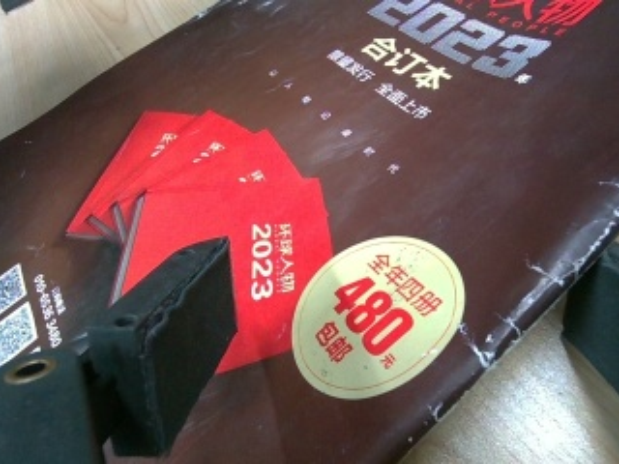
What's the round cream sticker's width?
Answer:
0.046 meters.
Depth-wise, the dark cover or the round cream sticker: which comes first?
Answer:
The round cream sticker.
